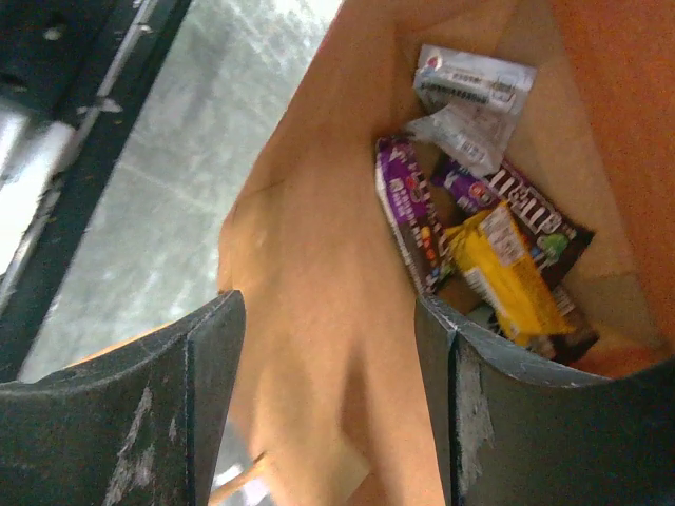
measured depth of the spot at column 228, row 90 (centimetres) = 25.2
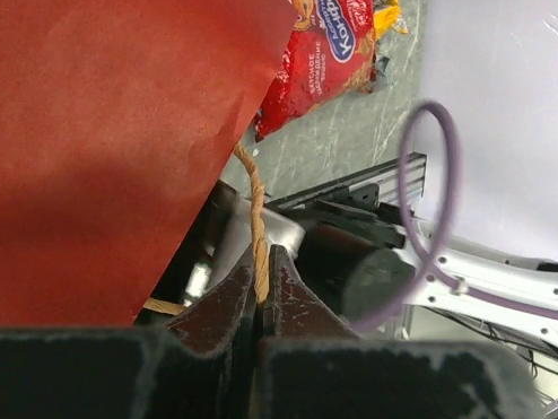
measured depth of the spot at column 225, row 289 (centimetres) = 10.1
